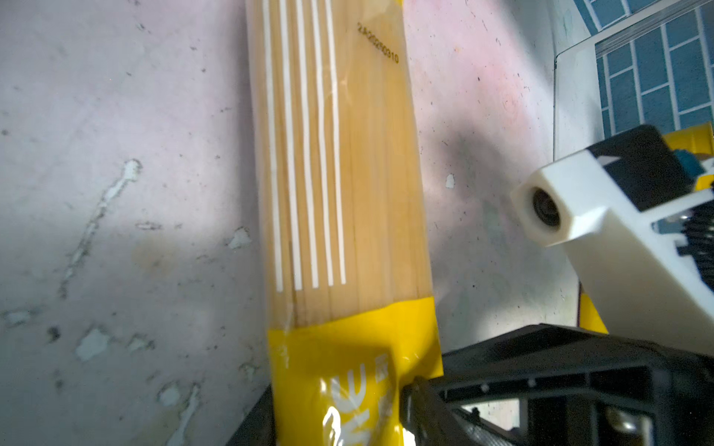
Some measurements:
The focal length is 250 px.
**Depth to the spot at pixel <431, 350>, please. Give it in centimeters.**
10.5 cm.

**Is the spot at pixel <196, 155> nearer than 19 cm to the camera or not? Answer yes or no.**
Yes.

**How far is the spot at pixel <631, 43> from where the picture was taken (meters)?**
0.530 m.

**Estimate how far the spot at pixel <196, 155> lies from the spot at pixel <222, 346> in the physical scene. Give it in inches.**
2.5 in.

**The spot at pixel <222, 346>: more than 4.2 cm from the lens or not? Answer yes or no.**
Yes.

